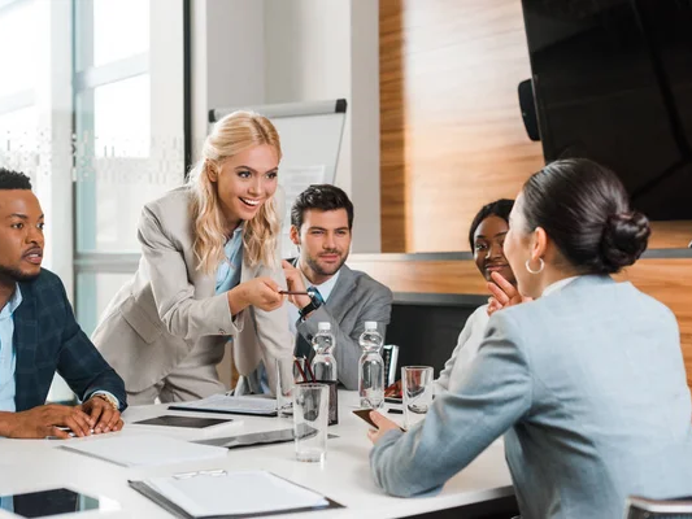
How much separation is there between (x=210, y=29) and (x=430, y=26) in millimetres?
1365

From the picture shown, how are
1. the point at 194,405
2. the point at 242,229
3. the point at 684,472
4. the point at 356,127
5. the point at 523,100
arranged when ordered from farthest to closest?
the point at 356,127 > the point at 523,100 > the point at 242,229 > the point at 194,405 > the point at 684,472

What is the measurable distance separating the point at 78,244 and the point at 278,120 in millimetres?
1351

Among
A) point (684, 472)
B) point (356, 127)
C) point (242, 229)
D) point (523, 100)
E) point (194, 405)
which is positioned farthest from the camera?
point (356, 127)

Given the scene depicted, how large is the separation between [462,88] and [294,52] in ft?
3.96

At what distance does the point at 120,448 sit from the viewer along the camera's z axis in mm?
1821

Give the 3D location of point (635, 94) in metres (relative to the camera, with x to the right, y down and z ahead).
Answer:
(1.05, -0.60, 3.51)

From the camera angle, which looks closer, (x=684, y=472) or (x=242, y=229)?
(x=684, y=472)

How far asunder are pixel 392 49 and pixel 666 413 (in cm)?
373

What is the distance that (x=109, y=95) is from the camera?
17.5 feet

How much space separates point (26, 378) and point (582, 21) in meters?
2.38

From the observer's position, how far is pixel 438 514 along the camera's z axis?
154 cm

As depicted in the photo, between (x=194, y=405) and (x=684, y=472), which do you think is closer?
(x=684, y=472)

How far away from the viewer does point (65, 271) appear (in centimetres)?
519

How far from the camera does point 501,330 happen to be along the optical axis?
1.39 meters

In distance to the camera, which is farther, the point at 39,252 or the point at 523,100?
the point at 523,100

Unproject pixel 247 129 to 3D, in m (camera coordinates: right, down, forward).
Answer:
(-0.29, -0.38, 2.79)

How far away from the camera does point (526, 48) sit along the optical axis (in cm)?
424

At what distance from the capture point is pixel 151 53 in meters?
5.41

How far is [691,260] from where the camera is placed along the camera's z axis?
9.73 ft

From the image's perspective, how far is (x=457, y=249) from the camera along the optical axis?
180 inches

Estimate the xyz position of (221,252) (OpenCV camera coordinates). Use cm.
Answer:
(-36, -2, 275)

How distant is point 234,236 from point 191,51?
9.51ft
